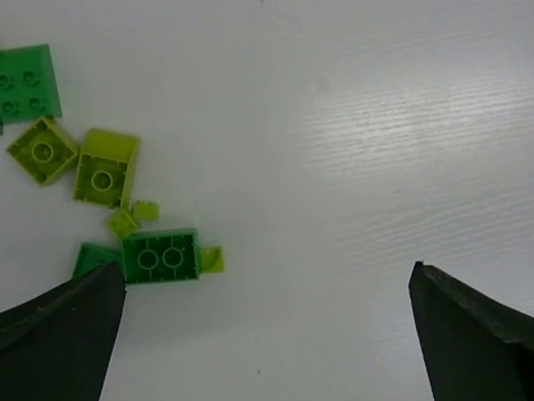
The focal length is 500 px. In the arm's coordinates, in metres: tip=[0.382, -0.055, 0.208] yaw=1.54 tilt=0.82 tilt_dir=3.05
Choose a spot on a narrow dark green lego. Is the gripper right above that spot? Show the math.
Narrow dark green lego: pixel (22, 73)
Where the gripper would land: (258, 223)
Offset right in the image: about -0.143 m
Offset up in the image: about 0.096 m
Image right, in the arm's axes = (cos(yaw), sin(yaw)) = (cos(1.54), sin(1.54)) = (0.031, 1.000)
Image up, in the arm's axes = (-sin(yaw), cos(yaw)) = (-1.000, 0.031)
Move = offset right * image right + offset up * image up = -0.143 * (0.031, 1.000) + 0.096 * (-1.000, 0.031) = (-0.100, -0.140) m
Target = tip + move = (0.382, -0.055) + (-0.100, -0.140) = (0.282, -0.195) m
Distance to move = sqrt((-0.100)^2 + (-0.140)^2) = 0.172 m
Lined up (within 0.02 m)? 0.172 >= 0.02, so no
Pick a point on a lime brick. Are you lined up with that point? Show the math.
Lime brick: pixel (45, 150)
Where the gripper would land: (258, 223)
Offset right in the image: about -0.137 m
Offset up in the image: about 0.050 m
Image right, in the arm's axes = (cos(yaw), sin(yaw)) = (cos(1.54), sin(1.54)) = (0.031, 1.000)
Image up, in the arm's axes = (-sin(yaw), cos(yaw)) = (-1.000, 0.031)
Move = offset right * image right + offset up * image up = -0.137 * (0.031, 1.000) + 0.050 * (-1.000, 0.031) = (-0.054, -0.135) m
Target = tip + move = (0.382, -0.055) + (-0.054, -0.135) = (0.328, -0.190) m
Distance to move = sqrt((-0.054)^2 + (-0.135)^2) = 0.145 m
Lined up (within 0.02 m)? 0.145 >= 0.02, so no
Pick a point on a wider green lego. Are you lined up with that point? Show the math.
Wider green lego: pixel (108, 159)
Where the gripper would land: (258, 223)
Offset right in the image: about -0.093 m
Offset up in the image: about 0.043 m
Image right, in the arm's axes = (cos(yaw), sin(yaw)) = (cos(1.54), sin(1.54)) = (0.031, 1.000)
Image up, in the arm's axes = (-sin(yaw), cos(yaw)) = (-1.000, 0.031)
Move = offset right * image right + offset up * image up = -0.093 * (0.031, 1.000) + 0.043 * (-1.000, 0.031) = (-0.046, -0.092) m
Target = tip + move = (0.382, -0.055) + (-0.046, -0.092) = (0.336, -0.147) m
Distance to move = sqrt((-0.046)^2 + (-0.092)^2) = 0.103 m
Lined up (within 0.02 m)? 0.103 >= 0.02, so no
